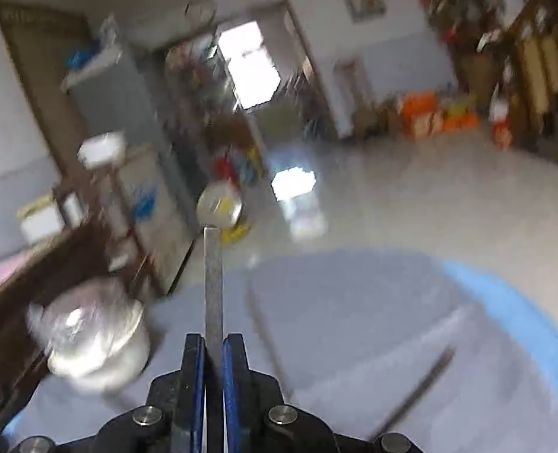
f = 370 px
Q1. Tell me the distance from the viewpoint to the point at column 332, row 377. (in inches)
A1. 16.4 in

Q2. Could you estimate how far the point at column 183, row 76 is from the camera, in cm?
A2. 408.7 cm

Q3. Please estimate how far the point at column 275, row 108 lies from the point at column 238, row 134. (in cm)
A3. 57.5 cm

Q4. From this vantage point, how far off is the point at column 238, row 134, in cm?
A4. 437.3 cm

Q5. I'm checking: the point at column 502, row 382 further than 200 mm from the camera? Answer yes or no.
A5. yes

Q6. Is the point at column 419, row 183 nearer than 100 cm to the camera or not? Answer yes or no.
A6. no

